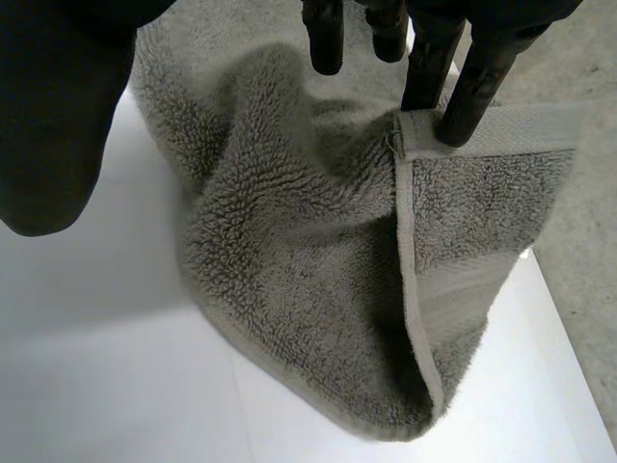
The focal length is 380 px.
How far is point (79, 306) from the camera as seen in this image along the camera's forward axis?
15.8 cm

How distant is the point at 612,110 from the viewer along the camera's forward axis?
1.595 feet

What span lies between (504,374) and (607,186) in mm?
307

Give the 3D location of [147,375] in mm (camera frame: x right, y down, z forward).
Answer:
(-69, 65, 166)

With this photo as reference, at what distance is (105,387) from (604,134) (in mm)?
612

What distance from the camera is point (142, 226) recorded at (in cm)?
18.2

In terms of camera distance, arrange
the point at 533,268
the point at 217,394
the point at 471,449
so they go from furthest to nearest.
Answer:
the point at 533,268, the point at 471,449, the point at 217,394

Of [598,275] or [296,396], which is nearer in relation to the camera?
[296,396]

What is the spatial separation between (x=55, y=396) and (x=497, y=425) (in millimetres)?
344

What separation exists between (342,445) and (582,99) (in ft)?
1.791

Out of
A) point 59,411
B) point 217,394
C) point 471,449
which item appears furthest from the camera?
point 471,449

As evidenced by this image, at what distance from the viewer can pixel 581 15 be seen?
0.505 m

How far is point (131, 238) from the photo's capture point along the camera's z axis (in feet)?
0.582

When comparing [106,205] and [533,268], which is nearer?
[106,205]

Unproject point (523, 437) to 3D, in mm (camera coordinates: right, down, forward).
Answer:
(206, 197, 354)

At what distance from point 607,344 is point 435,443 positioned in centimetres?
38.1

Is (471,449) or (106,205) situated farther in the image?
(471,449)

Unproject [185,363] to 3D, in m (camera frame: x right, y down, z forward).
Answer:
(-0.056, 0.063, 0.177)

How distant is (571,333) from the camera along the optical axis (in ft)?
1.715

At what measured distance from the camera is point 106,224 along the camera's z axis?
0.173 metres

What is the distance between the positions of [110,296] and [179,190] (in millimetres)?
60

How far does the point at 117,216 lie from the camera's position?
0.578 ft

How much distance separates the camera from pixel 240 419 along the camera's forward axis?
0.185 metres
